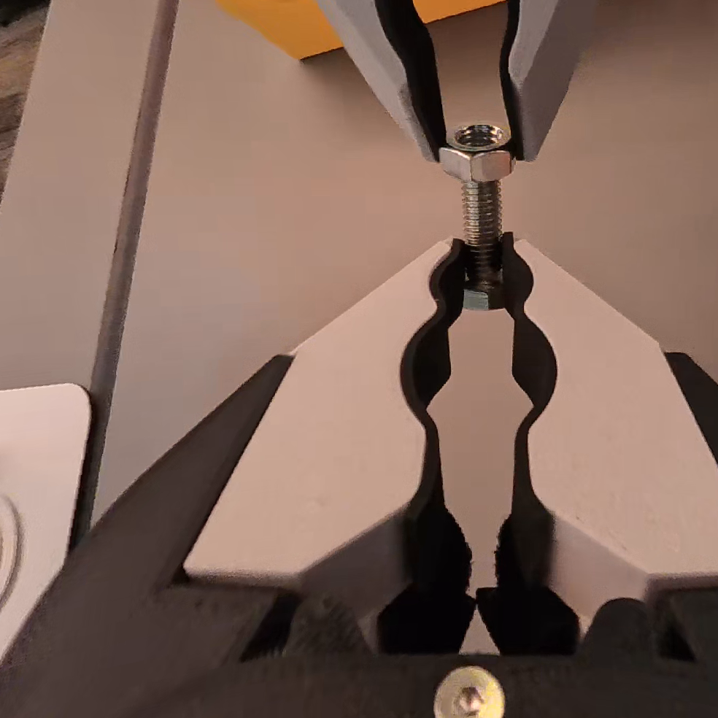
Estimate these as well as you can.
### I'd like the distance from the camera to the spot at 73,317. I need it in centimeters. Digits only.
48.6

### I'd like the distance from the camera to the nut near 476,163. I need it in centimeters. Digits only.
12.4

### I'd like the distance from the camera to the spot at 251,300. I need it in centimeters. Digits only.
39.1

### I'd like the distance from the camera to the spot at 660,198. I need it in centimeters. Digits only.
25.5

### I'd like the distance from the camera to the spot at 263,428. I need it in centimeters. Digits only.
8.9

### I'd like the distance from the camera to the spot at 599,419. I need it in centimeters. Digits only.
7.9

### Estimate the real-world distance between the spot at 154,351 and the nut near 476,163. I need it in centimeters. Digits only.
34.6

